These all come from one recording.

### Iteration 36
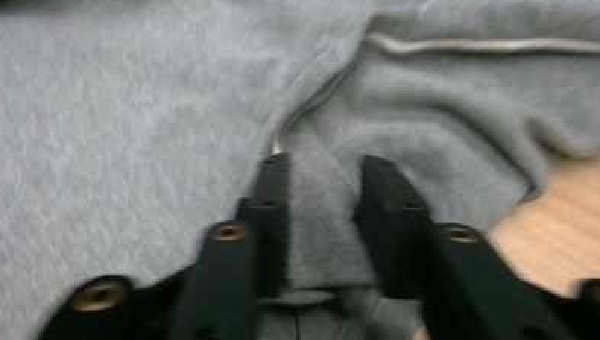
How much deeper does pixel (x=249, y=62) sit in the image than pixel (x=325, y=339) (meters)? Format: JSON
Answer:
{"value_m": 0.066}
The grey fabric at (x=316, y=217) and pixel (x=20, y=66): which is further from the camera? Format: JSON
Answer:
{"value": "pixel (x=20, y=66)"}

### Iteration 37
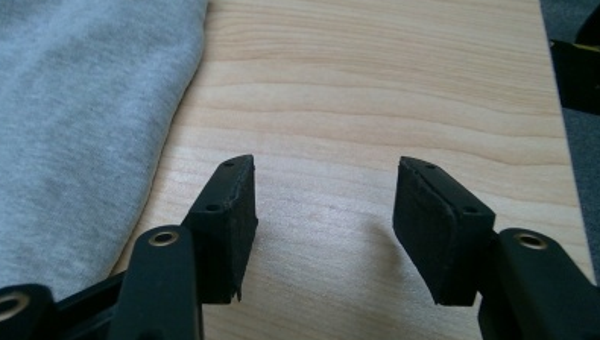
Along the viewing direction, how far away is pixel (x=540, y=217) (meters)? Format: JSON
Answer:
{"value_m": 0.123}
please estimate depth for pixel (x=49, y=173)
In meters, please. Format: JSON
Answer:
{"value_m": 0.104}
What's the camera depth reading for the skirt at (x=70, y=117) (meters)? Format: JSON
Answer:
{"value_m": 0.115}
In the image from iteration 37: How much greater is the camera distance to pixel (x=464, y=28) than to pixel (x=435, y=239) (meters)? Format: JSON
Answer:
{"value_m": 0.098}
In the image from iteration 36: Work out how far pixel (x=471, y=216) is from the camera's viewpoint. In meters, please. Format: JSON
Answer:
{"value_m": 0.104}
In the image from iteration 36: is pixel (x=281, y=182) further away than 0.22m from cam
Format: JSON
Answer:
{"value": false}
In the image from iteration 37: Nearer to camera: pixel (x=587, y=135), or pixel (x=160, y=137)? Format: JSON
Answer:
{"value": "pixel (x=160, y=137)"}
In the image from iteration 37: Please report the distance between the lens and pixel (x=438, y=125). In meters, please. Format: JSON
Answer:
{"value_m": 0.143}
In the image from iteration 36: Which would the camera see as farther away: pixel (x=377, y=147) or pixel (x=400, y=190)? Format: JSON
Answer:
{"value": "pixel (x=377, y=147)"}
